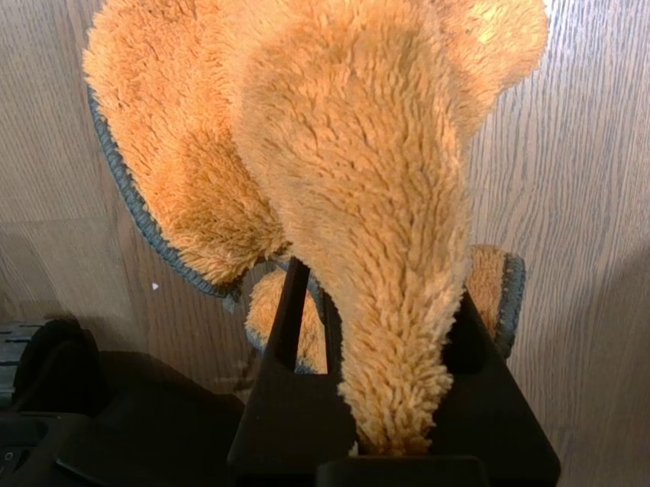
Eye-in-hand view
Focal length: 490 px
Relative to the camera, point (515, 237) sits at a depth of four hundred ninety-five millimetres.
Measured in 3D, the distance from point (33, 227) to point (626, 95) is five hundred eighty-five millimetres.
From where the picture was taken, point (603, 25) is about four hundred twelve millimetres away.
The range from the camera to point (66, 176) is four hundred seventy-four millimetres.
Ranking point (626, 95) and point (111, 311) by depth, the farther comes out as point (111, 311).
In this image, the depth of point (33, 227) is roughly four hundred ninety-seven millimetres.
